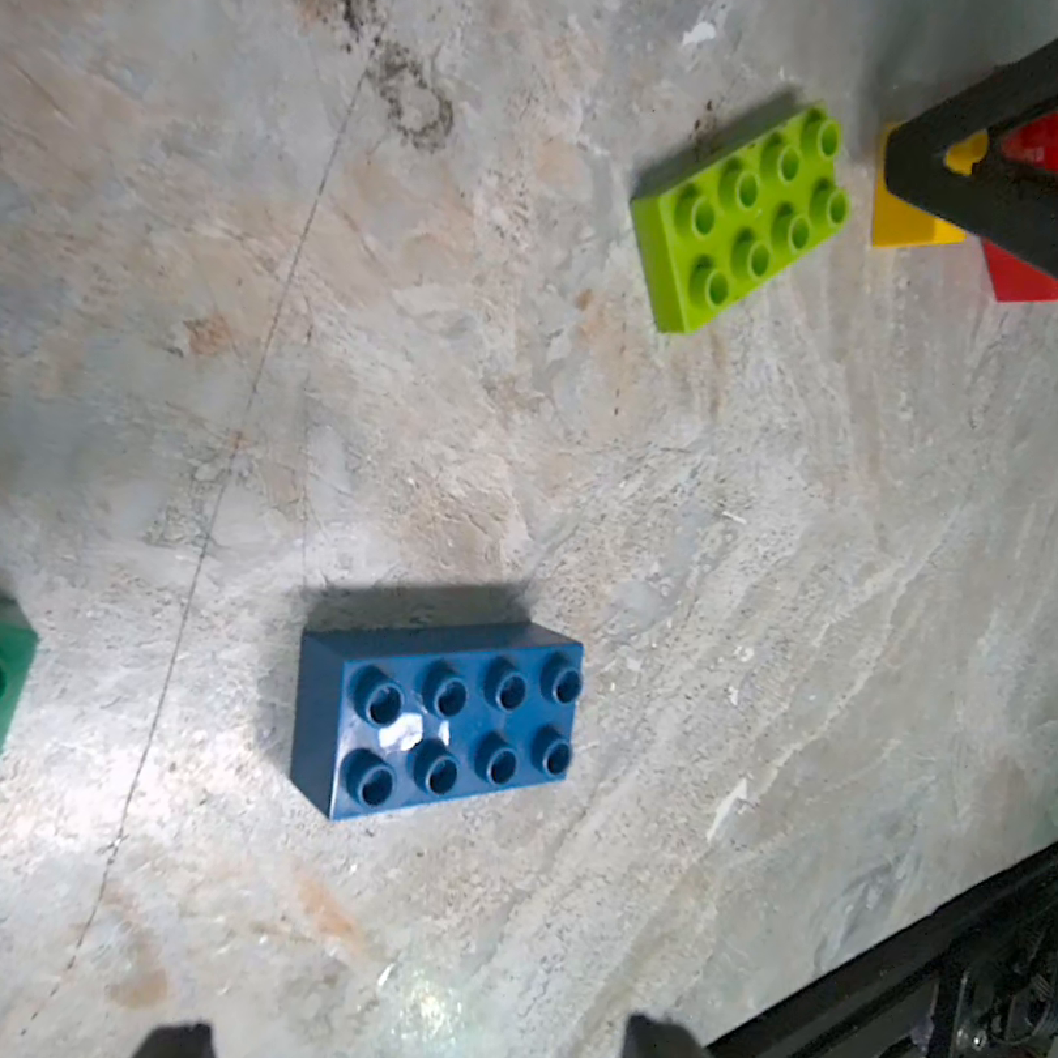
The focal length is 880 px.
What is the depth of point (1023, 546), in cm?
34.7
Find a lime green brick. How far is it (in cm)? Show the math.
Position in the image: (755, 207)
Edge pixels: (713, 160), (774, 277)
Size in the image = √((774 - 713)² + (277 - 160)²) = 132 px
Real size ≈ 3.1 cm
Depth = focal length × real size / size in the image = 880 × 3.1 / 132 = 20.7 cm
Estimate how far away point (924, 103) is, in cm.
25.5
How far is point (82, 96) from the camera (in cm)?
14.2
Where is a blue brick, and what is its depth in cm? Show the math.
Position in the image: (432, 712)
Edge pixels: (433, 628), (441, 800)
Size in the image = √((441 - 433)² + (800 - 628)²) = 172 px
Real size ≈ 3.4 cm
Depth = focal length × real size / size in the image = 880 × 3.4 / 172 = 17.4 cm
